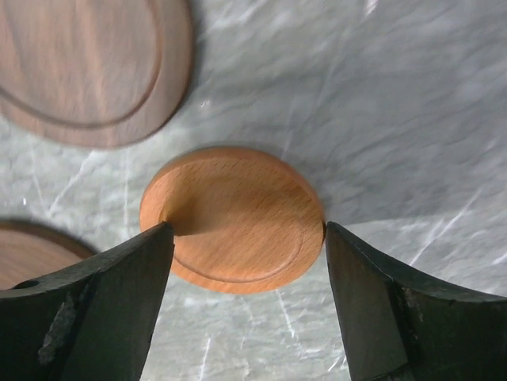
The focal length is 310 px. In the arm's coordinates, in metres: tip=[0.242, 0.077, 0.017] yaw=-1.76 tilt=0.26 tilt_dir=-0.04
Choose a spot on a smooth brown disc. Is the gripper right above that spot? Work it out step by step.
Smooth brown disc: pixel (245, 217)
Spot straight below the gripper: (248, 227)
Gap right in the picture ≈ -0.001 m
Gap up in the picture ≈ 0.007 m
Picture right, in the arm's axes = (cos(yaw), sin(yaw)) = (cos(-1.76), sin(-1.76)) = (-0.188, -0.982)
Picture up, in the arm's axes = (-sin(yaw), cos(yaw)) = (0.982, -0.188)
Move = gap right · picture right + gap up · picture up = -0.001 · (-0.188, -0.982) + 0.007 · (0.982, -0.188) = (0.007, 0.000) m
Goal = tip + move = (0.242, 0.077) + (0.007, 0.000) = (0.249, 0.077) m
Length of the move = √(0.007² + 0.000²) = 0.007 m
Lined up (within 0.02 m)? 0.007 < 0.02, so yes
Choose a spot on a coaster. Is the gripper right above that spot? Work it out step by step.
Coaster: pixel (34, 250)
Spot straight below the gripper: (248, 227)
Gap right in the picture ≈ -0.115 m
Gap up in the picture ≈ -0.020 m
Picture right, in the arm's axes = (cos(yaw), sin(yaw)) = (cos(-1.76), sin(-1.76)) = (-0.188, -0.982)
Picture up, in the arm's axes = (-sin(yaw), cos(yaw)) = (0.982, -0.188)
Move = gap right · picture right + gap up · picture up = -0.115 · (-0.188, -0.982) + (-0.020) · (0.982, -0.188) = (0.002, 0.117) m
Goal = tip + move = (0.242, 0.077) + (0.002, 0.117) = (0.244, 0.194) m
Length of the move = √(0.002² + 0.117²) = 0.117 m
Lined up (within 0.02 m)? 0.117 ≥ 0.02, so no
